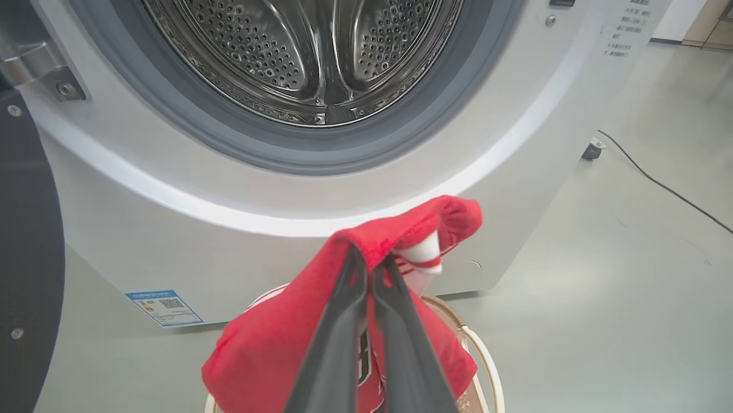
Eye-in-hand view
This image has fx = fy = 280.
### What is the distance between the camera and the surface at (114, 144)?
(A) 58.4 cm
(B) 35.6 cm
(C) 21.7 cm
C

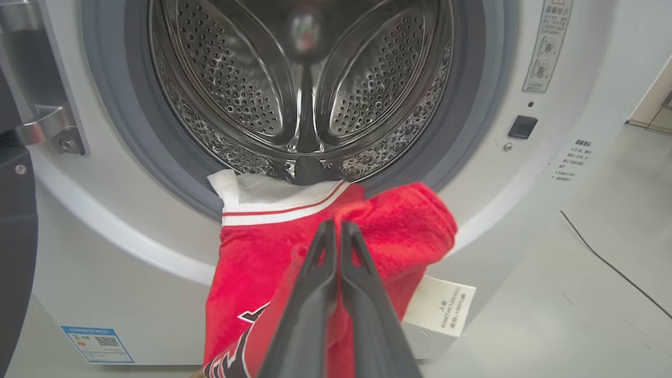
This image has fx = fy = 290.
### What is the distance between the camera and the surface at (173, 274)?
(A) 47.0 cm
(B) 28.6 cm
B

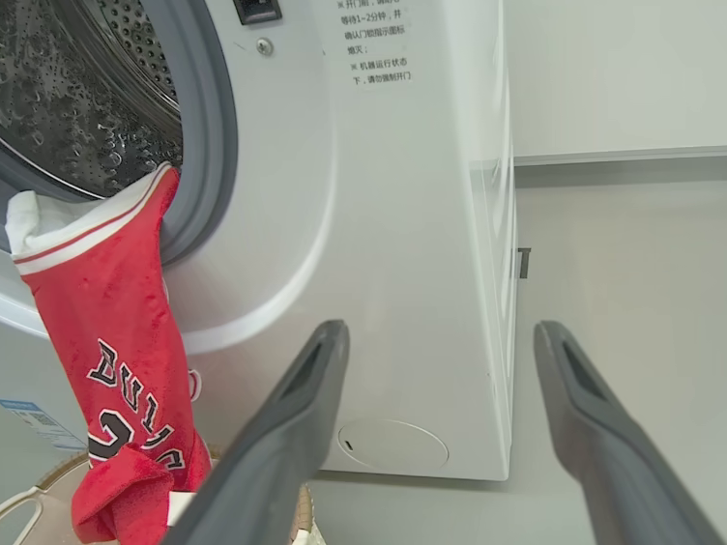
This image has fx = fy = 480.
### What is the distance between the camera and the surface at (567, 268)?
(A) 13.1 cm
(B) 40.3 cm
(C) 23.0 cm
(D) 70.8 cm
D

